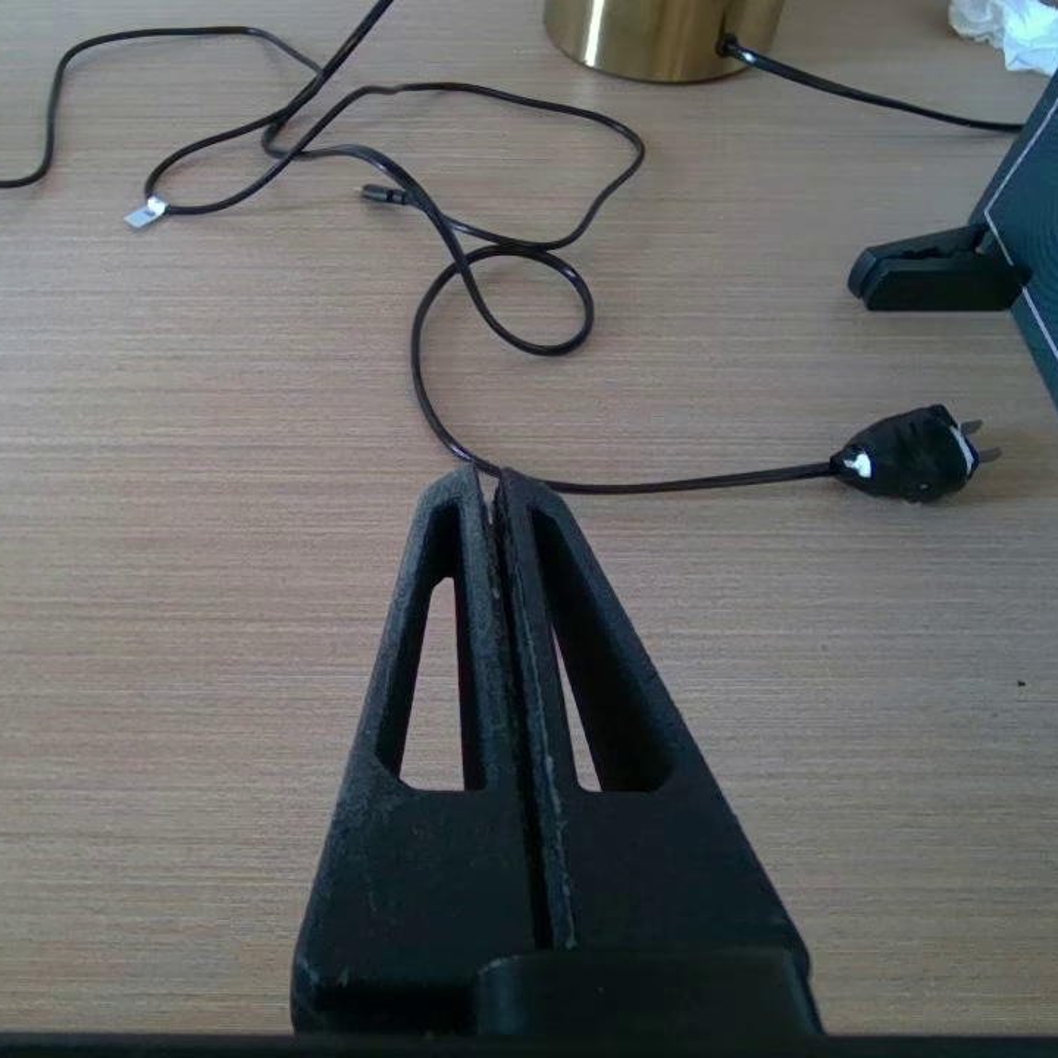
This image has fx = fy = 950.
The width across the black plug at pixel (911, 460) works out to 0.032 metres.
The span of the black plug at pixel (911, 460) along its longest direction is 0.047 metres.
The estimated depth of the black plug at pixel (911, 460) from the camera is 0.333 metres.
